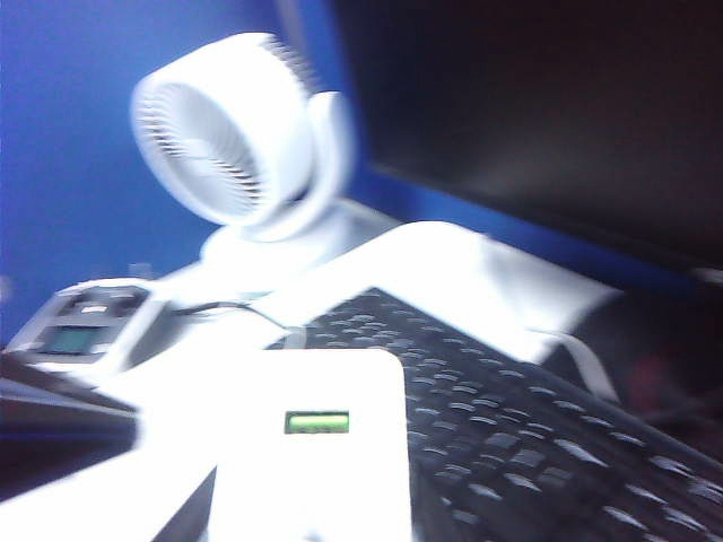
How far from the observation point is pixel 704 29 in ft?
0.70

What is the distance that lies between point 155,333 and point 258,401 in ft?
1.86

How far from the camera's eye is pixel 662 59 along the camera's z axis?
0.759ft

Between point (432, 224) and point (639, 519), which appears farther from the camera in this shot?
point (432, 224)

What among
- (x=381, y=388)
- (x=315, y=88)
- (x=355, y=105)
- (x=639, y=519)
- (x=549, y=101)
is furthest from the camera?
(x=315, y=88)

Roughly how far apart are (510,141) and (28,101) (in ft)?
1.86

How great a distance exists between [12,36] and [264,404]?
0.67 meters

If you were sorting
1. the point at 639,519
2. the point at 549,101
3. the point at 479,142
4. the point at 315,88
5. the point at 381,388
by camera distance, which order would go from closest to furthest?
the point at 381,388
the point at 639,519
the point at 549,101
the point at 479,142
the point at 315,88

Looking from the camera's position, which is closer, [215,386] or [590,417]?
[590,417]

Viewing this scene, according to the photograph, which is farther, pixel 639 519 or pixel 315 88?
pixel 315 88

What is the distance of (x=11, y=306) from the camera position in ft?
2.20

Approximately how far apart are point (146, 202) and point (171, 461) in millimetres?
412

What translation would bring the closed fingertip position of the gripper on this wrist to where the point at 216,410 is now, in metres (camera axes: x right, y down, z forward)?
(-0.124, 0.087, 0.356)

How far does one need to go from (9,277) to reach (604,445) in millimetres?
700

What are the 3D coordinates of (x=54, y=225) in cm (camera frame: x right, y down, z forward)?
(-40.1, -5.6, 66.1)

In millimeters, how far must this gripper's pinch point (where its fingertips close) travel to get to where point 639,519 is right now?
234

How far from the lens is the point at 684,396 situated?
342 mm

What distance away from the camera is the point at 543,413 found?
1.070 ft

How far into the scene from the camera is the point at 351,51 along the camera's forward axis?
420mm

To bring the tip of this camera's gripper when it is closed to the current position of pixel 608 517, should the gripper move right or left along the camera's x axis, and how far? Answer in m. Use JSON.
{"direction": "right", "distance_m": 0.131}

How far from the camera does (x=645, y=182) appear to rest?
0.869 feet

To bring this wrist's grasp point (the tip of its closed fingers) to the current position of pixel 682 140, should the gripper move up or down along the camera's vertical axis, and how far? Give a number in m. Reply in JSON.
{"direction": "up", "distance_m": 0.097}

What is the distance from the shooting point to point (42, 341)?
0.61 metres

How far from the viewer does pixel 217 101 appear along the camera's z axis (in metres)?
0.53

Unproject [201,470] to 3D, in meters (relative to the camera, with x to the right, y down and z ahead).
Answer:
(-0.129, 0.156, 0.400)

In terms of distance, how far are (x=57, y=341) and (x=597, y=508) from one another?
590 mm

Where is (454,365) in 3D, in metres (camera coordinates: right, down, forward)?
(0.065, 0.072, 0.383)
